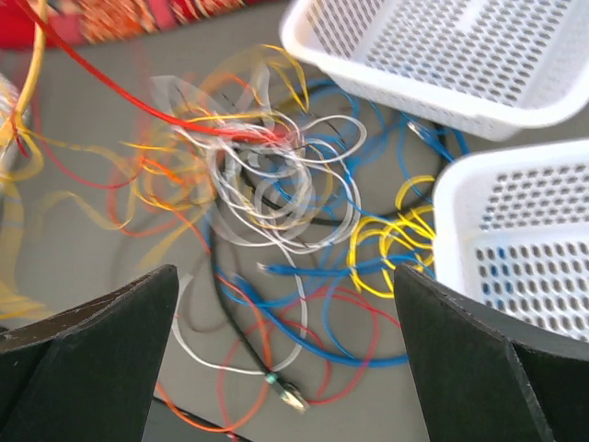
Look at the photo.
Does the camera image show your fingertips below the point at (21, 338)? No.
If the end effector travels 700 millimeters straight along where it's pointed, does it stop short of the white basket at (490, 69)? No.
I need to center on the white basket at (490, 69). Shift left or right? Right.
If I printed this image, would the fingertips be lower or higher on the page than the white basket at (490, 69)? Lower.
